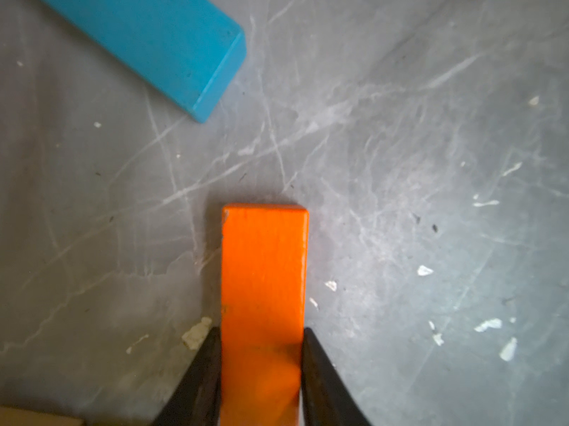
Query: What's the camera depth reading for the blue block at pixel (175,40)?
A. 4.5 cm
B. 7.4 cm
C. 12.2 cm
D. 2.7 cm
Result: B
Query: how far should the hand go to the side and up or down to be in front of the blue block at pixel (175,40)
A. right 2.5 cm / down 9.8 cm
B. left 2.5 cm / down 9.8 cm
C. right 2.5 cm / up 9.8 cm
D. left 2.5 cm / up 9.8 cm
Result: D
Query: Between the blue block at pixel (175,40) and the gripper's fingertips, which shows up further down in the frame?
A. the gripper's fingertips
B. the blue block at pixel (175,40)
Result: A
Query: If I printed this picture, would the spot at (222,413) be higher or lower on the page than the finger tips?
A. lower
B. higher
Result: A
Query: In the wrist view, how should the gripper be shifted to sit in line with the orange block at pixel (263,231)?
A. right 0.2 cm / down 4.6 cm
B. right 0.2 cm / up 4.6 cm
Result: B
